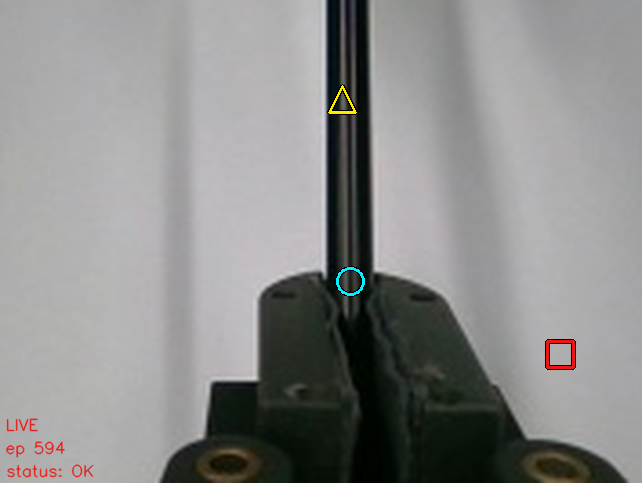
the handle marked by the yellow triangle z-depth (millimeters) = 110
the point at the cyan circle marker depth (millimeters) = 104
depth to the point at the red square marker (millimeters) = 180
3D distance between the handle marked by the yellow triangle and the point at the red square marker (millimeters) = 97
